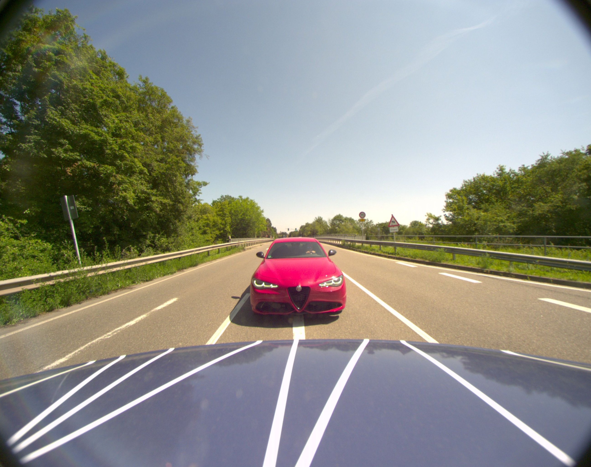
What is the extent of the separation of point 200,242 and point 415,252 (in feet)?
52.5

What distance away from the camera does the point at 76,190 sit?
28.0ft

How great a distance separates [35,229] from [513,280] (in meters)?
16.8

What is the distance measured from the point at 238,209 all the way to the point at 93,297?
5763 cm

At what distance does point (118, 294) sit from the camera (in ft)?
20.5

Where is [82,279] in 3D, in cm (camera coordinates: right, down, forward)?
(-533, 109, 517)

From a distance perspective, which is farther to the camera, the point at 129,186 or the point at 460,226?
the point at 460,226

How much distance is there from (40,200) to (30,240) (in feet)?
5.04

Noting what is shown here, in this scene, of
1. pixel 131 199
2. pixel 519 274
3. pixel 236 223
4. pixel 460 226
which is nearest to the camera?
pixel 519 274

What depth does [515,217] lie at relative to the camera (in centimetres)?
2193

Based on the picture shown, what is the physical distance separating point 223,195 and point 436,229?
67.2m

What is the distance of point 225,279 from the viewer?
800 centimetres

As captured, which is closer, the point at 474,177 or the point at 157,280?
the point at 157,280

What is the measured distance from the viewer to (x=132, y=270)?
696 centimetres

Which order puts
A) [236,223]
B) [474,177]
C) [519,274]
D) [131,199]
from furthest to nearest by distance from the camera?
1. [236,223]
2. [474,177]
3. [131,199]
4. [519,274]

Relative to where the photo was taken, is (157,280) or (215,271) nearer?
(157,280)

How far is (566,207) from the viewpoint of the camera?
14.8 metres

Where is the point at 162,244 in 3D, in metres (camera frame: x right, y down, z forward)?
(-8.40, 0.56, 12.96)

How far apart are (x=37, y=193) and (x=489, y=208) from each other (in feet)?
116

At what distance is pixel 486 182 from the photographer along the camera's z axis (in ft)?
85.2

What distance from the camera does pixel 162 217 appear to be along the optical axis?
14509 millimetres

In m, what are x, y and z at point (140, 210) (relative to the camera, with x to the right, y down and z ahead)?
(-8.60, -1.39, 11.40)

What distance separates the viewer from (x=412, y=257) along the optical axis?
11.2 meters
